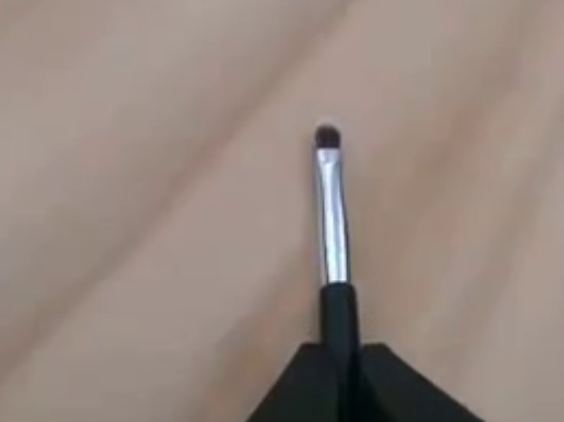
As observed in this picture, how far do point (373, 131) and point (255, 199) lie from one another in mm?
25

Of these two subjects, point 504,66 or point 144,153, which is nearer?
point 144,153

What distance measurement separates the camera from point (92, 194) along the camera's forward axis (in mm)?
103

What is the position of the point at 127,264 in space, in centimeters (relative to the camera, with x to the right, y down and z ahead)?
(-2.2, 0.8, 9.8)

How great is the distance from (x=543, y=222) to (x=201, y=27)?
2.61 inches

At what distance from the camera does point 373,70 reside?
0.126m

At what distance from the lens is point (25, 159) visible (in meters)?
0.105

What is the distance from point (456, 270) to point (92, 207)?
5.5cm

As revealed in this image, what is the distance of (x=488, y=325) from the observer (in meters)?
0.102

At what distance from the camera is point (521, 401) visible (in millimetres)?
97

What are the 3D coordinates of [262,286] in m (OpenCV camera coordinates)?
(-0.003, 0.011, 0.100)

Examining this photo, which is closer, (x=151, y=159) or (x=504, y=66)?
(x=151, y=159)

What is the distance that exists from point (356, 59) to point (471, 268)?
43 mm

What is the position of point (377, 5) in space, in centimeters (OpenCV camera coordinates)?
(1.8, -3.8, 13.5)

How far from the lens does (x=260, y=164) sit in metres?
0.111

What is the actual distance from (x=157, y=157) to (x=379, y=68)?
4.4cm

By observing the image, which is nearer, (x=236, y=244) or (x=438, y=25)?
(x=236, y=244)

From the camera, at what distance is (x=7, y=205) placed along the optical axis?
0.100 meters

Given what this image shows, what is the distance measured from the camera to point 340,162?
114 millimetres

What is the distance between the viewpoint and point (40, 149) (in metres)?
0.106

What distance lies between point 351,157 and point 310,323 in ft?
0.099
